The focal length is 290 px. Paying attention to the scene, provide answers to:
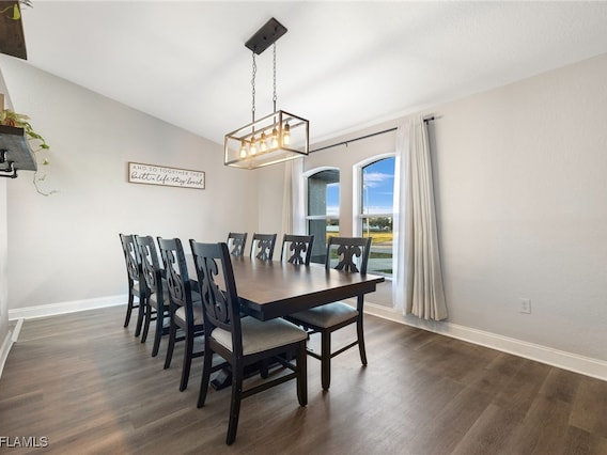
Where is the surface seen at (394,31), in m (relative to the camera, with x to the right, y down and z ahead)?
(0.71, -1.51, 2.18)

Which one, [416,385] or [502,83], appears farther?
[502,83]

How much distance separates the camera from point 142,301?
2.93 metres

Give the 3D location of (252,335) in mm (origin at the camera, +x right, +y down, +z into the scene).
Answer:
(-287, 624, 1673)

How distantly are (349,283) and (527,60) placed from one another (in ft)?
7.49

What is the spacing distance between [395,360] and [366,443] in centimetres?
102

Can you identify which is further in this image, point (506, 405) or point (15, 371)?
point (15, 371)

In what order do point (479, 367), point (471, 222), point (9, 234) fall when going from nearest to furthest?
point (479, 367), point (471, 222), point (9, 234)

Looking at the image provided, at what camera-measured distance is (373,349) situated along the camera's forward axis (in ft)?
8.59

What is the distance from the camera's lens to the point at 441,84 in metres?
2.69

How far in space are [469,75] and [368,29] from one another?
3.38ft

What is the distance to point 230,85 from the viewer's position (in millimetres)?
3312

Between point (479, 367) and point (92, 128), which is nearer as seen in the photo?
point (479, 367)

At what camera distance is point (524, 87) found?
7.92 ft

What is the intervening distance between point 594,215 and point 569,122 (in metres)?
0.76

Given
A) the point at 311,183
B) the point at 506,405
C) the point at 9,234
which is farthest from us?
the point at 311,183

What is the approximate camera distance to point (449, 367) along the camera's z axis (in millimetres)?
2250

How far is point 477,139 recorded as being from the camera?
2.72 m

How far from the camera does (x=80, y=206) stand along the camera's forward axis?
3.90 meters

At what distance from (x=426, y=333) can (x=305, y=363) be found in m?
1.79

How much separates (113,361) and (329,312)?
6.01 feet

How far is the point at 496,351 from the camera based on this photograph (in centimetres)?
252

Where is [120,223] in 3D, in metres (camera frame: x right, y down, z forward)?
(-2.56, -0.05, 4.17)
